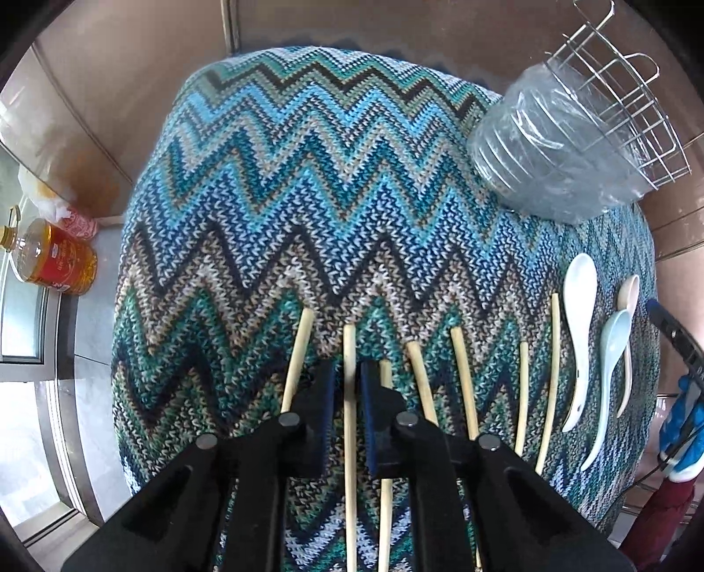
(1) Where in the image can you see a white spoon? If something is missing from the image, reply 'None'.
Solution: (579, 317)
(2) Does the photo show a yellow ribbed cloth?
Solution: no
(3) Determine the additional camera distance of the zigzag cloth @ (309, 185) over point (190, 278). Measure in cm. If something is missing from the image, reply 'None'.
Solution: 2.2 centimeters
